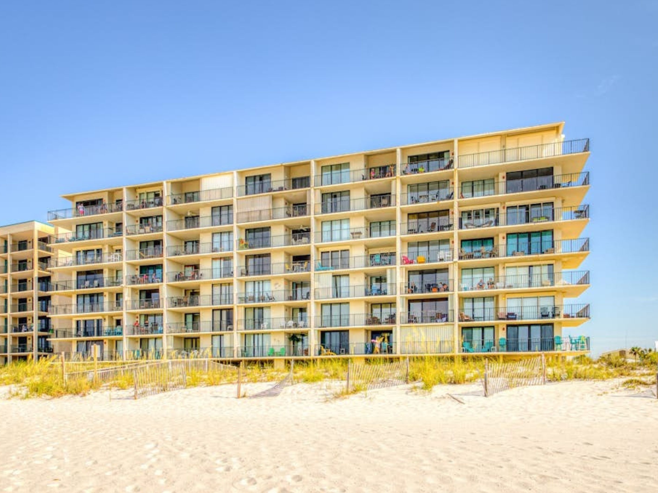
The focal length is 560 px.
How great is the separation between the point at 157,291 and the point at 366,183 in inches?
829

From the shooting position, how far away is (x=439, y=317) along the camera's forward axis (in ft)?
135

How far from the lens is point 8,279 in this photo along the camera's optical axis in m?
59.7

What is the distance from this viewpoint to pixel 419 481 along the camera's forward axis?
8.37 m

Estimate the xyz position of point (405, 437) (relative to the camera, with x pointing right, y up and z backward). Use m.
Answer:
(1.64, -4.12, -12.24)

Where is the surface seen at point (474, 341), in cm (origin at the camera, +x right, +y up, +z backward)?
(1031, -676, -4028)

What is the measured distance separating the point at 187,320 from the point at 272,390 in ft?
93.7

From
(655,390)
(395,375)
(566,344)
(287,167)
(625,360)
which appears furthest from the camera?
(287,167)

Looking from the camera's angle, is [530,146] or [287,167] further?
[287,167]

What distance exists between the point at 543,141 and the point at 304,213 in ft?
61.7

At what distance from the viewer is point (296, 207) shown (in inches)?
1852

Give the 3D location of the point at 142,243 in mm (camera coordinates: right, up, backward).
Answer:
(-16943, 246, -50834)

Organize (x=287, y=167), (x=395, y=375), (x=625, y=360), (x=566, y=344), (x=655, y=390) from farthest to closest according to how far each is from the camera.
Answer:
(x=287, y=167), (x=566, y=344), (x=625, y=360), (x=395, y=375), (x=655, y=390)

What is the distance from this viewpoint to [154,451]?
440 inches

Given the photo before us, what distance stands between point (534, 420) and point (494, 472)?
7.17 metres

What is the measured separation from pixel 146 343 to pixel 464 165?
3044cm

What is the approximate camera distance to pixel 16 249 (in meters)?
61.3

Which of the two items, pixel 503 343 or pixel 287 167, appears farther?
pixel 287 167

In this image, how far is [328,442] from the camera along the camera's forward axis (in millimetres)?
11668

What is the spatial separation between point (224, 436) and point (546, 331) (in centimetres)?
3140

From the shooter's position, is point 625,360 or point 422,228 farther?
point 422,228

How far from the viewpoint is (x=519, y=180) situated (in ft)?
132

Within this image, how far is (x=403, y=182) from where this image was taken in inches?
1720
